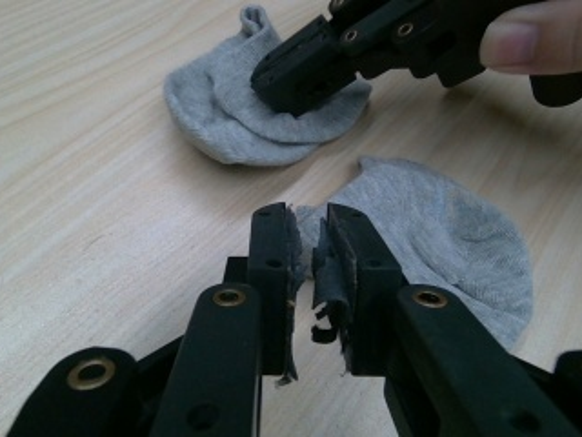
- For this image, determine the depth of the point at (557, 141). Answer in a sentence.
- By my estimate, the point at (557, 141) is 8.7 in from the camera.
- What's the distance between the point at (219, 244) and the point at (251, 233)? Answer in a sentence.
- The estimated distance from the point at (251, 233) to the point at (219, 244) is 2.5 in.
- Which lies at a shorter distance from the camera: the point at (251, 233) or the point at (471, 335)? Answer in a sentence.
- Comparing the point at (251, 233) with the point at (471, 335), the nearer to the camera is the point at (471, 335).
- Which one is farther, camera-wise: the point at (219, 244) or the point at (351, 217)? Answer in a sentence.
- Of the point at (219, 244) and the point at (351, 217), the more remote from the camera is the point at (219, 244).
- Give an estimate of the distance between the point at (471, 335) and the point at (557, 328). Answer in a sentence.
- A straight line from the point at (471, 335) to the point at (557, 328) would be 4.8 in long.
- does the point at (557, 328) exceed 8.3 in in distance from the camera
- nope
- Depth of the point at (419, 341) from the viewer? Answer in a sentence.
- In this image, the depth of the point at (419, 341) is roughly 2.5 in.
